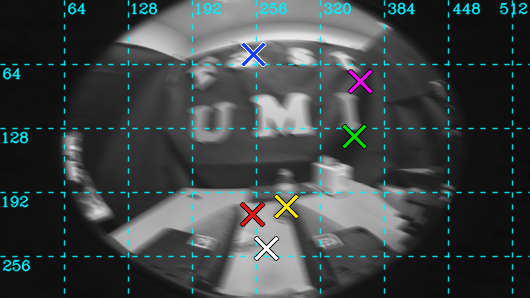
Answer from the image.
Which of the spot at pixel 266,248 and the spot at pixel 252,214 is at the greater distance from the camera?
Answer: spot at pixel 252,214
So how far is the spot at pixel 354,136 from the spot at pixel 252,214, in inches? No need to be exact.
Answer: 31
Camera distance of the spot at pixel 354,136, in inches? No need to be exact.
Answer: 28
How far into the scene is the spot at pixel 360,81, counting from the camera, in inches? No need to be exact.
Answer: 26
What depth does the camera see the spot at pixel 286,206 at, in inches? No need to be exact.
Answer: 16
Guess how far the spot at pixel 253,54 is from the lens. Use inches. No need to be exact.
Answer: 32
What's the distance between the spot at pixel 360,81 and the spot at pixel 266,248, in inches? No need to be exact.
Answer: 47
